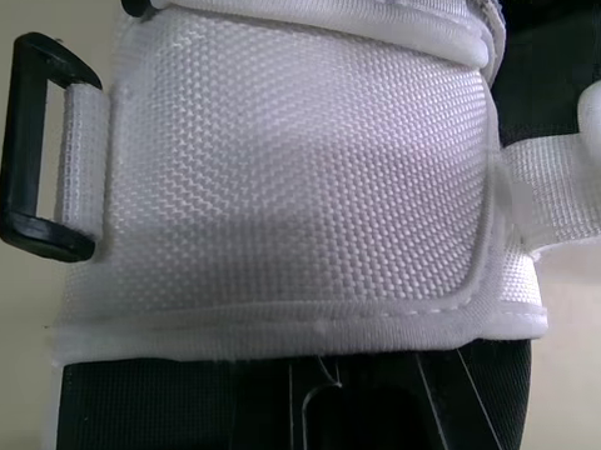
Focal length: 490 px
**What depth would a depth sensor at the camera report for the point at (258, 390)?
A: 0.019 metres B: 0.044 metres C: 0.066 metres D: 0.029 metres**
C: 0.066 metres

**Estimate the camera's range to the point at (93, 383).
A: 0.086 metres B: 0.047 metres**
A: 0.086 metres

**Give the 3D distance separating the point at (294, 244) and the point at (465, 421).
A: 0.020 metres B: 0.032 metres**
B: 0.032 metres

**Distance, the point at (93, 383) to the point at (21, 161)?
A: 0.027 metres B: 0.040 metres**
B: 0.040 metres

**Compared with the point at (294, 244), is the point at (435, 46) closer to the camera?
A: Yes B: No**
B: No

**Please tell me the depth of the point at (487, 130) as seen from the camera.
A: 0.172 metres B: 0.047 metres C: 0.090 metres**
C: 0.090 metres

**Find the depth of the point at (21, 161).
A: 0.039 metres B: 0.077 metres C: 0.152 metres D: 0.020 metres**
B: 0.077 metres

